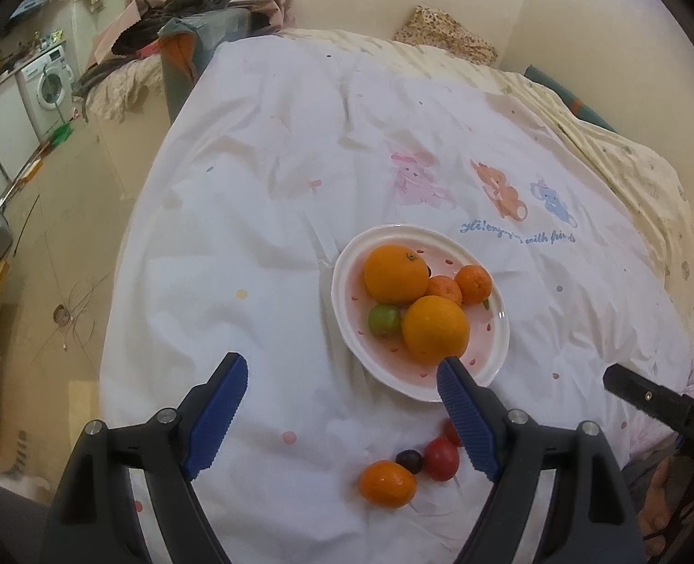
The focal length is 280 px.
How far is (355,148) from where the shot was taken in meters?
0.392

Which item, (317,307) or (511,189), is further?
(511,189)

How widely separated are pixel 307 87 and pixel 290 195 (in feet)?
1.063

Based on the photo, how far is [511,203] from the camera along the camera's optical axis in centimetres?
41.7

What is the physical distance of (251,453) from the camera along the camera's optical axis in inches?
6.63

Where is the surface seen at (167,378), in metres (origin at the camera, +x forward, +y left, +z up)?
(0.182, 0.141, -0.076)

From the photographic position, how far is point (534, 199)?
435 millimetres

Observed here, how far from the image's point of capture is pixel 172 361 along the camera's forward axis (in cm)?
18.7

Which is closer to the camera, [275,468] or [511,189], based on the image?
[275,468]

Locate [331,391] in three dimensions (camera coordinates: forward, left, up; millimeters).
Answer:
(216, 12, -88)

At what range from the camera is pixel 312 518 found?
0.497 ft

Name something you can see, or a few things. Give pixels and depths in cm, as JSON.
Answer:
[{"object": "small mandarin", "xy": [386, 484], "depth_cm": 16.1}, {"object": "dark grape", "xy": [409, 460], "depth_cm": 19.4}, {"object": "small green fruit", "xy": [383, 319], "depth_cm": 24.9}, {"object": "white plate", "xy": [496, 351], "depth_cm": 25.7}, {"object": "white bedsheet", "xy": [257, 245], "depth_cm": 26.6}]

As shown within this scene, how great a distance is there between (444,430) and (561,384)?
0.579 feet

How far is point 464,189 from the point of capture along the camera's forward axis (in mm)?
400

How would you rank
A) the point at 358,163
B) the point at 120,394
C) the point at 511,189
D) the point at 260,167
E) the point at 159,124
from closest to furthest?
the point at 120,394 → the point at 260,167 → the point at 358,163 → the point at 511,189 → the point at 159,124

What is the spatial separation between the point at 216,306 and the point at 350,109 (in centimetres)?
42.1

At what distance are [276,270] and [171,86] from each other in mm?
388

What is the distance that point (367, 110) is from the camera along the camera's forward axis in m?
0.463
